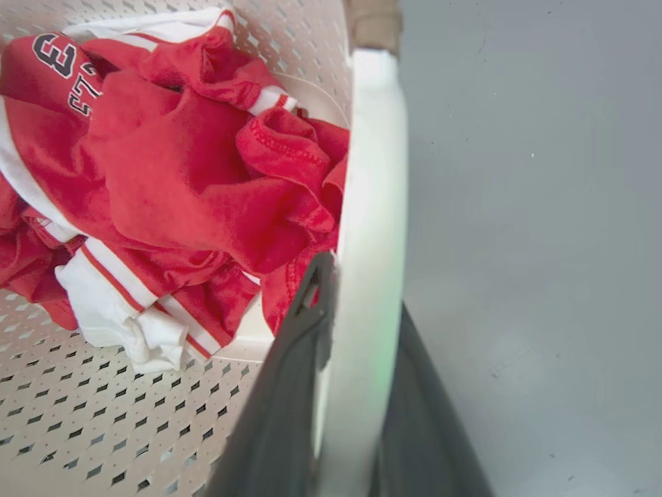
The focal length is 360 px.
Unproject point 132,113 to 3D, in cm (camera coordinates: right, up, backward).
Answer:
(-8.9, 6.0, -16.0)

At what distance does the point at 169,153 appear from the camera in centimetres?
15.0

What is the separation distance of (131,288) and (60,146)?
0.076 metres

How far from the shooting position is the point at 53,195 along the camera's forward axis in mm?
165

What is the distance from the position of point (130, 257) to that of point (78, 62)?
0.102 m

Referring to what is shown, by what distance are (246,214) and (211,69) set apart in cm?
7.0

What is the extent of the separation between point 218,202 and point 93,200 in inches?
2.79

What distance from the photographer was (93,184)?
0.174 metres

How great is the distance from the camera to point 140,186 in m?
0.154

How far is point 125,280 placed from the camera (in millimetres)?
189

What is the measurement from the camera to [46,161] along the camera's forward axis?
16.3 cm

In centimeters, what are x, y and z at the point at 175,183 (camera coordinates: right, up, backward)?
(-6.5, 2.7, -15.0)

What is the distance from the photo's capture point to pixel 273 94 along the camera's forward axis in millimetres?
172

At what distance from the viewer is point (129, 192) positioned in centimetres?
15.5

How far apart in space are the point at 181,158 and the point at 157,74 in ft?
0.168

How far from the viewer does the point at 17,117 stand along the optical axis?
16.2cm

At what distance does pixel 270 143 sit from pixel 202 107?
0.111ft

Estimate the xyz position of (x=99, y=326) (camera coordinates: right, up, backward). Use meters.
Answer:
(-0.130, -0.044, -0.204)
